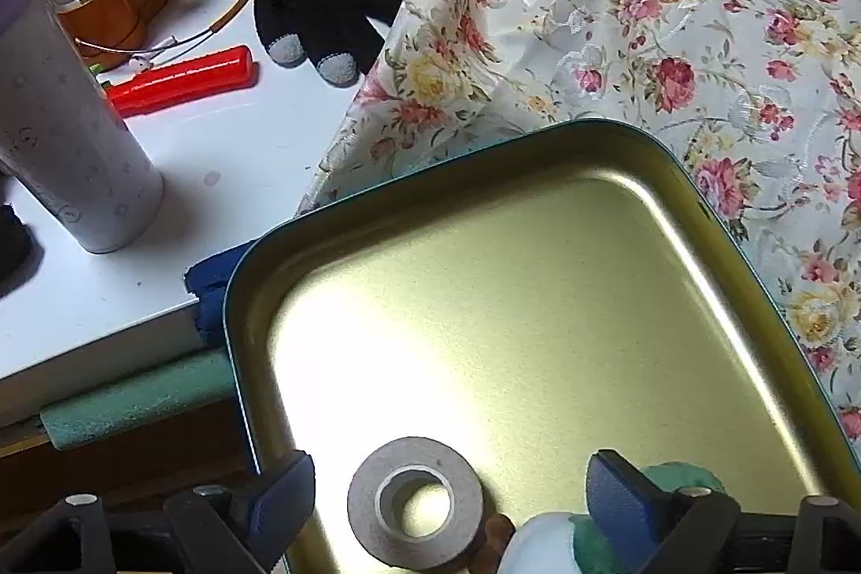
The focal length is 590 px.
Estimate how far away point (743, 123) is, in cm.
21.4
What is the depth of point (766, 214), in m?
0.210
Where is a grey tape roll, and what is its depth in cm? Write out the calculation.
Position in the image: (410, 459)
Edges: (355, 473), (475, 534)
Size in the image = √((475 - 355)² + (534 - 473)²) = 135 px
True size ≈ 4.6 cm
Distance from the camera = focal length × true size / size in the image = 590 × 4.6 / 135 = 20.1 cm
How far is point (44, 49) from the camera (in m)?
0.177
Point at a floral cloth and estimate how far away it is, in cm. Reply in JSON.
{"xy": [848, 47], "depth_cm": 20.5}
